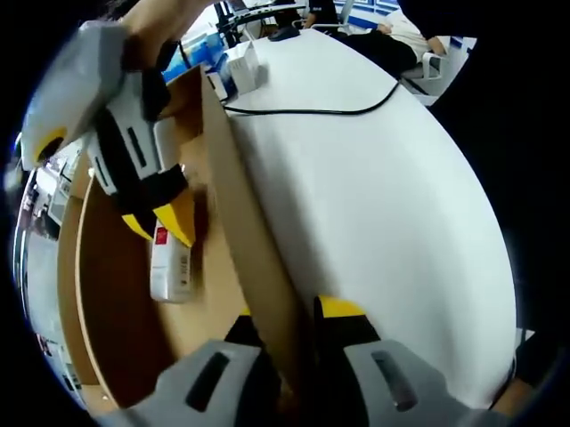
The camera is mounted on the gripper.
Query: Which is closer to the camera if you compare point column 395, row 116 and point column 344, row 326? Answer in JSON.
Result: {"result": "point column 344, row 326"}
Query: For the log: distance between point column 221, row 267 and point column 344, row 326? [mm] Roughly is fine. Answer in JSON.
Result: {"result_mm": 108}
Query: What is the direct line distance between point column 149, row 163 and point column 395, row 116? [mm] Roughly is fine. Answer in JSON.
Result: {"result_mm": 240}
Query: How far does the camera sit from point column 435, row 180? [mm] Roughly is fine. Answer in JSON.
Result: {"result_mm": 140}
Query: Find the distance between point column 377, row 165 and the camera. [mm] Roughly is fine. Answer in JSON.
Result: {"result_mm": 155}
Query: How much greater is the camera distance to point column 227, row 76 than to point column 221, row 267? [mm] Roughly is fine. Answer in JSON.
Result: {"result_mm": 64}
Query: Quick one: depth of point column 149, row 163? [mm] Roughly is fine. Answer in JSON.
Result: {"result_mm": 89}
Query: I'd like to know the distance between point column 377, row 165 and point column 227, row 76. [mm] Roughly is fine. Answer in JSON.
Result: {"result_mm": 243}
